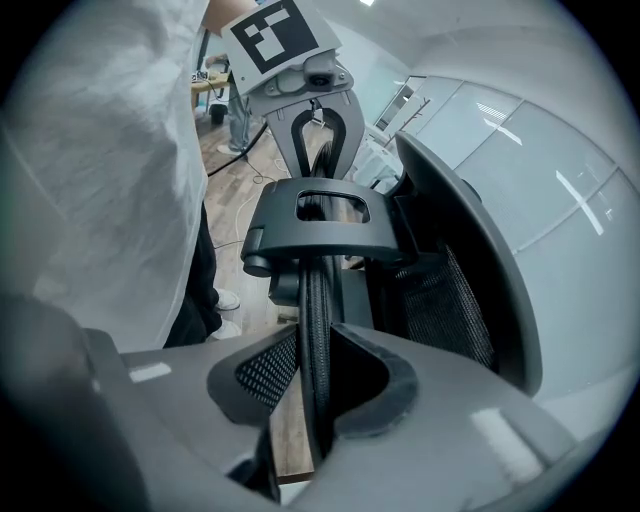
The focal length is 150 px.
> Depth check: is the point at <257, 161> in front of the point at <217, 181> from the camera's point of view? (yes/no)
no
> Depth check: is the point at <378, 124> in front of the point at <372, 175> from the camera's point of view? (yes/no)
no
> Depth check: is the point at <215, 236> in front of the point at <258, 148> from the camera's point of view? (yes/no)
yes
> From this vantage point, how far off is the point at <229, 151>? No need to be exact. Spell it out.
one hundred thirty-five centimetres
